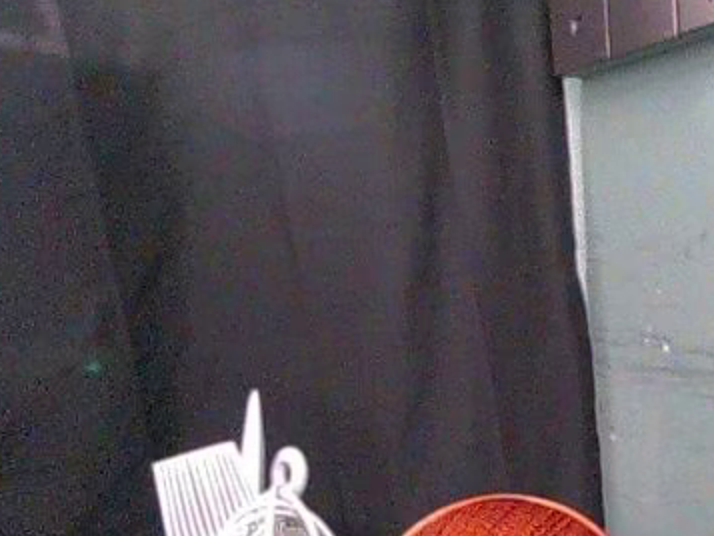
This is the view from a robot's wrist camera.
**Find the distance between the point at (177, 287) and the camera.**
It's 0.830 metres away.

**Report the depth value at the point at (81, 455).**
It's about 0.790 metres away.

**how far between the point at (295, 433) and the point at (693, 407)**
They're about 0.428 metres apart.

